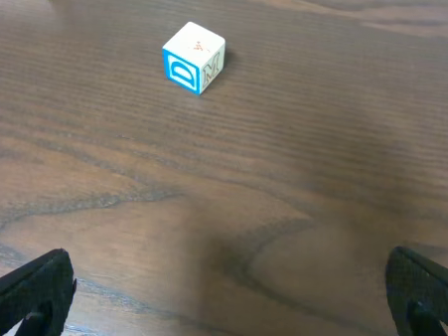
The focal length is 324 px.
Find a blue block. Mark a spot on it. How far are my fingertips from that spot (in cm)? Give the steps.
Where the fingertips would meet: at (223, 274), depth ≈ 9.5 cm
Blue block: at (196, 58), depth ≈ 20.4 cm
Ahead = object depth - fingertip depth = 20.4 - 9.5 = 10.9 cm
Right of the fingertips ≈ -1.8 cm
Down from the fingertips ≈ -9.6 cm
Straight-line distance = sqrt(ahead^2 + right^2 + down^2) = sqrt(10.9^2 + (-1.8)^2 + (-9.6)^2) = 14.6 cm
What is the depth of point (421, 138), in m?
0.22
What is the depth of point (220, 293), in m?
0.17
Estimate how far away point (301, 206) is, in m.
0.19
